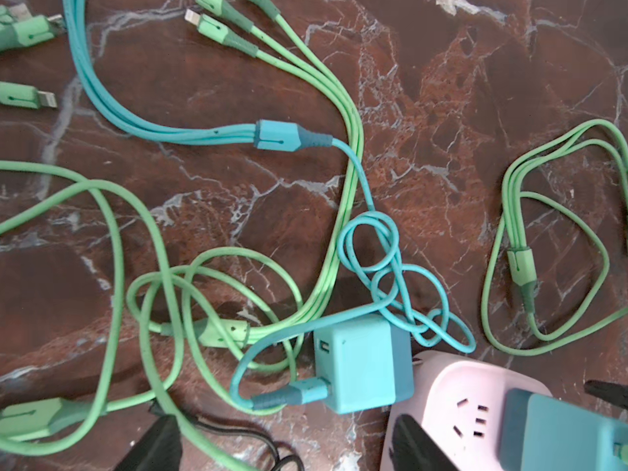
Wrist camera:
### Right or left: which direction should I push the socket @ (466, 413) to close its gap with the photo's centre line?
left

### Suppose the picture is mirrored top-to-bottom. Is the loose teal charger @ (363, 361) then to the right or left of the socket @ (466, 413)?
left

